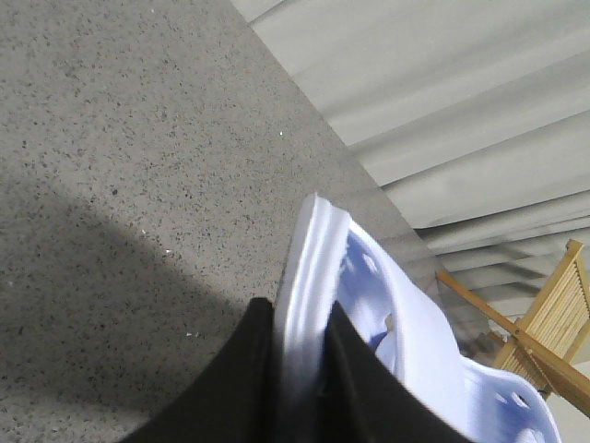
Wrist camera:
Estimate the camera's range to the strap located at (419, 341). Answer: ~12.8 centimetres
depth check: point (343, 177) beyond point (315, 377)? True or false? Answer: True
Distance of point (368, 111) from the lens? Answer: ~64.7 centimetres
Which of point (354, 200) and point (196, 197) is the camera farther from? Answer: Point (354, 200)
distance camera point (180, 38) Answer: ~41.2 centimetres
